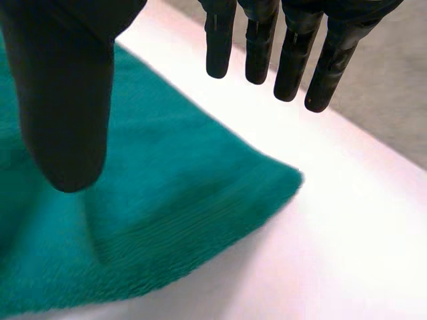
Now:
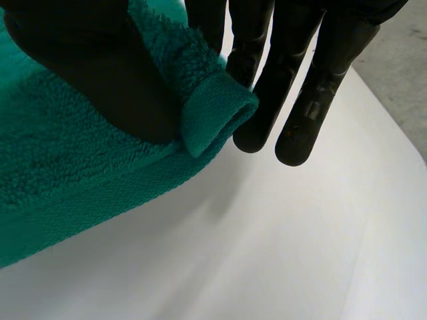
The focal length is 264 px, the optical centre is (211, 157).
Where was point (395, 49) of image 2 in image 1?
[420, 124]
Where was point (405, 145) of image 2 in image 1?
out of view
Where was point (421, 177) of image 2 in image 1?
out of view
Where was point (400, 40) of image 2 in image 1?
[422, 116]
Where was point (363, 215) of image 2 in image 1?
out of view
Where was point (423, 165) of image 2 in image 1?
out of view
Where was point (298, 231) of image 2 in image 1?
out of view
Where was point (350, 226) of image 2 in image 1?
out of view
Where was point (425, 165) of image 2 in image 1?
out of view
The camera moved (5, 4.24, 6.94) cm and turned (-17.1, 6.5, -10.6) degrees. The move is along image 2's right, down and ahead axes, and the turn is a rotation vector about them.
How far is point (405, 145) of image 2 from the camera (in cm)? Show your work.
In image 1: out of view, so can't triangulate
Depth: about 50.0 cm
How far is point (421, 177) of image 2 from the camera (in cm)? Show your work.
In image 1: out of view, so can't triangulate
Depth: about 46.4 cm
